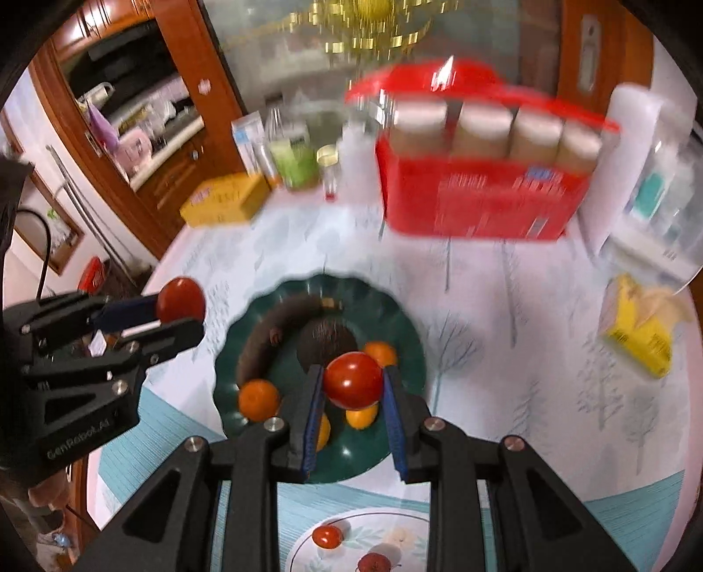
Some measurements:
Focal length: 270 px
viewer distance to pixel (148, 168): 861 millimeters.
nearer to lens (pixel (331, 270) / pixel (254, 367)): Pixel (254, 367).
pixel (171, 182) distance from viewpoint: 1033 millimeters.
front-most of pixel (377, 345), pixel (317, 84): Pixel (377, 345).
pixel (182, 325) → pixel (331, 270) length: 254 millimeters.
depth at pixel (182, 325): 123 millimeters.
